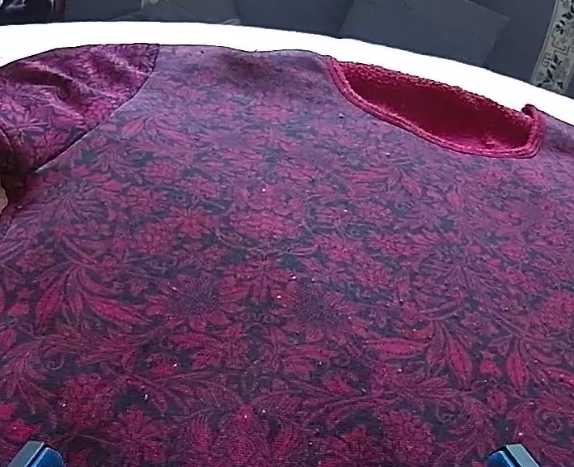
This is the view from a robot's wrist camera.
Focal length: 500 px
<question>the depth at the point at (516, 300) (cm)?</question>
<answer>15.9 cm.</answer>
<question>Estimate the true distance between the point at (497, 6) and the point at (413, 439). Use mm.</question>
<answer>1074 mm.</answer>
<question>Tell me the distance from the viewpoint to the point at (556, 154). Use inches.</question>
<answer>11.0 in.</answer>
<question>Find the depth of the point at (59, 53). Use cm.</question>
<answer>26.3 cm.</answer>
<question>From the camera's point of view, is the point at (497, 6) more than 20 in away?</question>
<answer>Yes.</answer>
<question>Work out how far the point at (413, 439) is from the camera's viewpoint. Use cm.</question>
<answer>10.9 cm.</answer>
